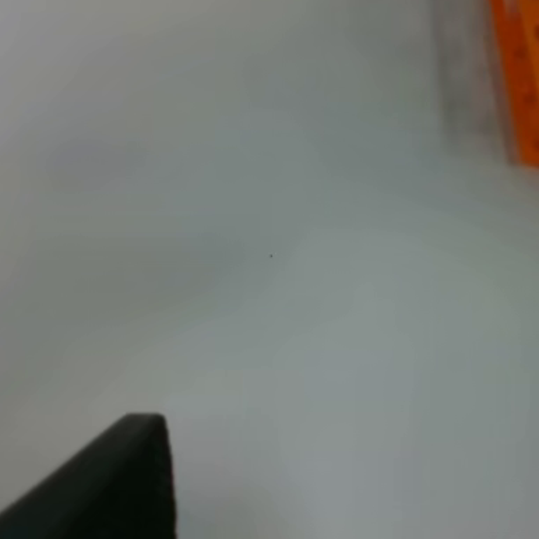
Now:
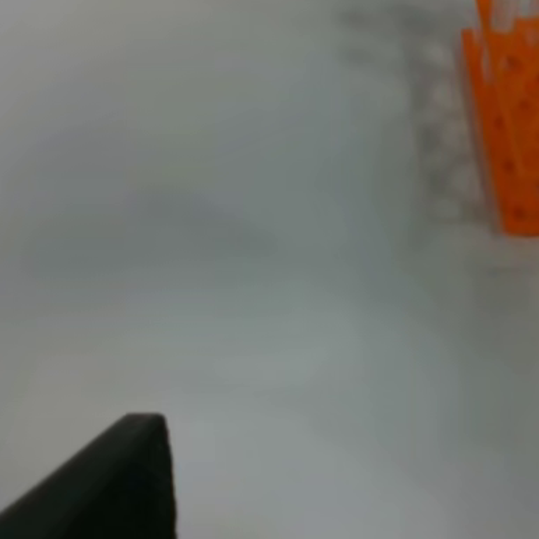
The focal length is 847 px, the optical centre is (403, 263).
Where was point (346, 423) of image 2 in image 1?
[353, 347]
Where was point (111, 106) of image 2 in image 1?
[118, 24]
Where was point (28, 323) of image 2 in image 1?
[25, 233]
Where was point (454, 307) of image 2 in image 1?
[468, 237]
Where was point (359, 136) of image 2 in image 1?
[374, 63]
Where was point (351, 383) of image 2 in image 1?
[358, 307]
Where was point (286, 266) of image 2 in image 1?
[295, 188]
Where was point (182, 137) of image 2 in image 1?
[190, 57]
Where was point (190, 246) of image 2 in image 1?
[196, 165]
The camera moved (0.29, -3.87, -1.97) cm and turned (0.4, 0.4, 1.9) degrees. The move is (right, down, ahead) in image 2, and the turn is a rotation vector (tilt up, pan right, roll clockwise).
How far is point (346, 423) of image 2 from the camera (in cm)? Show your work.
Same point in image 1: (353, 347)
Lens distortion: small
Without the rotation = (353, 347) rotated by (-0.4, -0.4, -1.9) degrees = (350, 355)
Parallax in y = 355 - 423 = -68 px
Pixels from centre = 355 - 263 = 92 px
Depth = (focal length * move down - pixels from centre * move ahead) / parallax = (847 * (-3.87) - 92 * (-1.97)) / (-68) = (-3277.89 - (-181.24)) / (-68) = -3096.65 / (-68) = 45.5 cm
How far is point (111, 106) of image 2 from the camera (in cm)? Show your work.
Same point in image 1: (118, 24)
Lens distortion: small
Without the rotation = (118, 24) rotated by (-0.4, -0.4, -1.9) degrees = (104, 39)
Parallax in y = 39 - 106 = -67 px
Pixels from centre = 39 - 263 = -224 px
Depth = (focal length * move down - pixels from centre * move ahead) / parallax = (847 * (-3.87) - (-224) * (-1.97)) / (-67) = (-3277.89 - 441.28) / (-67) = -3719.17 / (-67) = 55.5 cm
